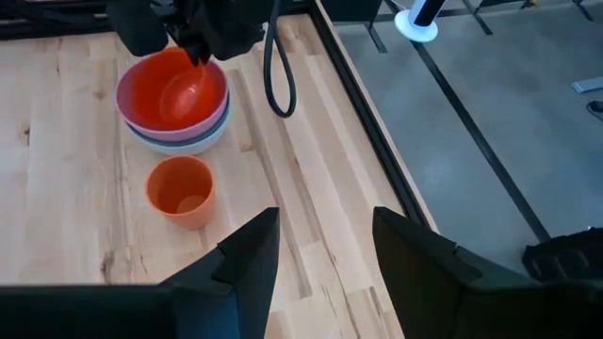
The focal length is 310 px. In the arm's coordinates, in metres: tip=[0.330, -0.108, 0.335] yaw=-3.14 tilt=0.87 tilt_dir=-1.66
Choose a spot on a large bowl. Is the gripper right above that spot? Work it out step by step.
Large bowl: at (189, 147)
Spot straight below the gripper: (279, 306)
Error right in the picture: about -0.136 m
Error up in the picture: about 0.195 m
Picture right, in the arm's axes = (cos(yaw), sin(yaw)) = (cos(-3.14), sin(-3.14)) = (-1.000, -0.002)
Picture up, in the arm's axes = (-sin(yaw), cos(yaw)) = (0.002, -1.000)
Move = error right * picture right + error up * picture up = -0.136 * (-1.000, -0.002) + 0.195 * (0.002, -1.000) = (0.136, -0.195) m
Goal = tip + move = (0.330, -0.108) + (0.136, -0.195) = (0.466, -0.303) m
Distance to move = sqrt(0.136^2 + (-0.195)^2) = 0.238 m
Lined up (within 0.02 m)? 0.238 >= 0.02, so no
